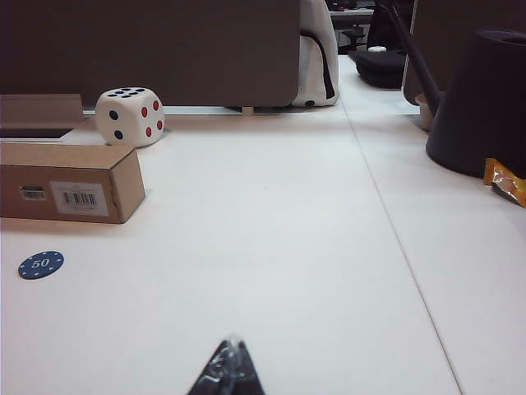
1. Is the gripper going to be short of the blue chip even after moving 400mm in the direction it points? (yes/no)
No.
2. Determine the left-right offset of the blue chip from the fingertips.
211mm to the left.
